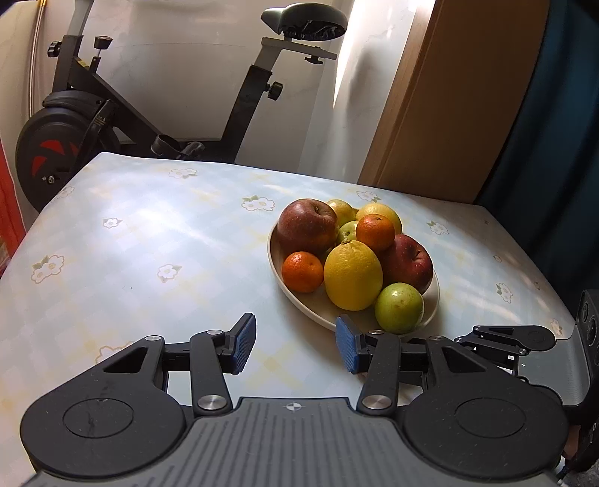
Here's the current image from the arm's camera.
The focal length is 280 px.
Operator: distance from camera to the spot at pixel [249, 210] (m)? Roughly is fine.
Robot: 0.35 m.
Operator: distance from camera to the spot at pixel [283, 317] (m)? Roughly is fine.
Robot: 0.25 m.
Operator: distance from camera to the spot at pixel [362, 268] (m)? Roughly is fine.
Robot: 0.23 m.
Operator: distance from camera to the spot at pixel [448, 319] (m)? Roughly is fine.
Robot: 0.29 m.
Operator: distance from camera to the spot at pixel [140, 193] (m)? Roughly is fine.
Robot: 0.33 m.
